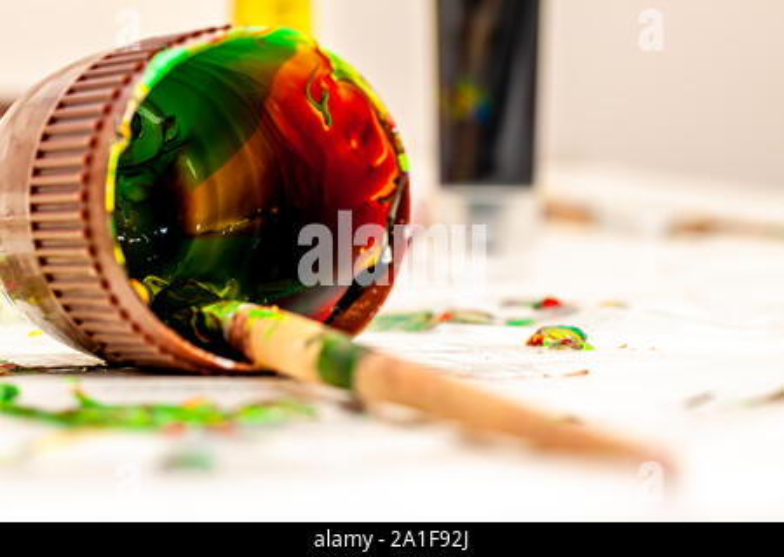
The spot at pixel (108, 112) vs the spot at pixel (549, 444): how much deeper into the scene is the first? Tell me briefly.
About 0.04 metres further away.
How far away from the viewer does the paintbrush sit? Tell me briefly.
Maybe 0.27 metres.
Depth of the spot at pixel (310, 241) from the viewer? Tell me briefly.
It's 0.34 metres away.
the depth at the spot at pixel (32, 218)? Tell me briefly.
Somewhere near 0.29 metres.
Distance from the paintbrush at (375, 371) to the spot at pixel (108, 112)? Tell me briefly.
Just about 0.07 metres.
